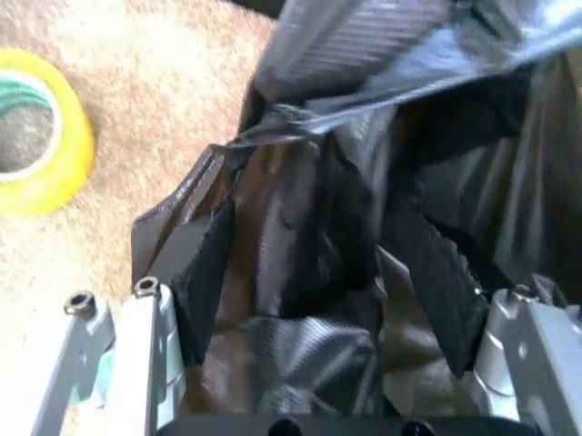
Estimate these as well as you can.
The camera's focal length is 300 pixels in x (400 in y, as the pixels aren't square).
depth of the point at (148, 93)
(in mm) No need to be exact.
368 mm
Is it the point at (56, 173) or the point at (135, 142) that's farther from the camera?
The point at (135, 142)
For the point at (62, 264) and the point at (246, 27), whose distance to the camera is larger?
The point at (246, 27)
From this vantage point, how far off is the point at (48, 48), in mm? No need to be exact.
342 mm
